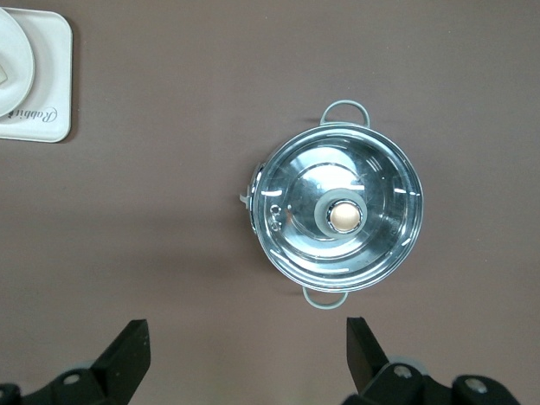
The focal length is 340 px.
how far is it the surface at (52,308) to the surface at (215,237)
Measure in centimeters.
34.9 centimeters
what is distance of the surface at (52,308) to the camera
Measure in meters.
0.638 meters
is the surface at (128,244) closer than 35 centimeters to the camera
No
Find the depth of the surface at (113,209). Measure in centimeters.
61.4 centimeters
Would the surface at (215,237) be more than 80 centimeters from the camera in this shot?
No
